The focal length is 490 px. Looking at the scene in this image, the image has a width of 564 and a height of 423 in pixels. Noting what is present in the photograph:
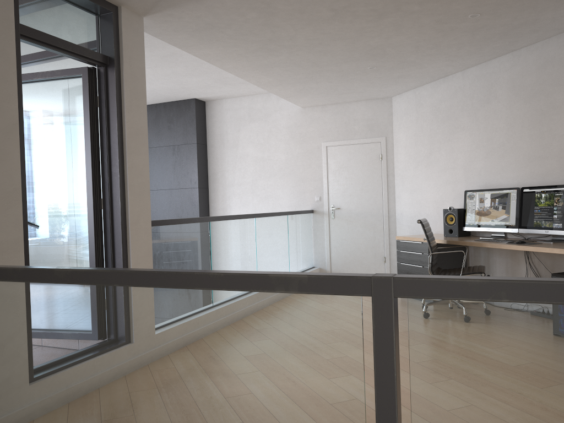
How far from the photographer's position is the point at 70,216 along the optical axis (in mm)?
3664

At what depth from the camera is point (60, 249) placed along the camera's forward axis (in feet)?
12.1

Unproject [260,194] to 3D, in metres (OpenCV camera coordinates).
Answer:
(-0.35, -0.28, 7.96)

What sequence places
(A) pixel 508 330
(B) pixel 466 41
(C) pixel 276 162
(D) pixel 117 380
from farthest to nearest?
(C) pixel 276 162 → (B) pixel 466 41 → (D) pixel 117 380 → (A) pixel 508 330

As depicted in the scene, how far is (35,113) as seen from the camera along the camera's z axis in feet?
12.2

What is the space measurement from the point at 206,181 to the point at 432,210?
12.5 ft

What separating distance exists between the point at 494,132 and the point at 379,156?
2.04 metres

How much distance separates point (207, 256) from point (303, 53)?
224 cm

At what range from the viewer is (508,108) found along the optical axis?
517cm

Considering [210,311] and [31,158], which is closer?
[210,311]

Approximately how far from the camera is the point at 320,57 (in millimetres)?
5052

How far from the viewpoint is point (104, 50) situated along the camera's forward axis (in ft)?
11.8

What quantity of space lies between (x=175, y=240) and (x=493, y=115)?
12.0 feet

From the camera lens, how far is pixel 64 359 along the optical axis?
1.64 meters

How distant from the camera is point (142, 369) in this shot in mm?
1510

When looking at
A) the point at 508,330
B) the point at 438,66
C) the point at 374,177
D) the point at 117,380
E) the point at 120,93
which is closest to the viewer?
the point at 508,330

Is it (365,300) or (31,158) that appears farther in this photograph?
(365,300)

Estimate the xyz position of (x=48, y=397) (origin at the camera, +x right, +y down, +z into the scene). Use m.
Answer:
(-0.80, 0.64, 1.67)

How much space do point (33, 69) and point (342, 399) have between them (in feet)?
12.9

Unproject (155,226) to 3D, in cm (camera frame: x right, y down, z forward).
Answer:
(-104, 12, 401)

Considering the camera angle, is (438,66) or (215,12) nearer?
(215,12)

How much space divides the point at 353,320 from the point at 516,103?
466 cm

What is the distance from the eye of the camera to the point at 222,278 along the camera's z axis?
1.36m
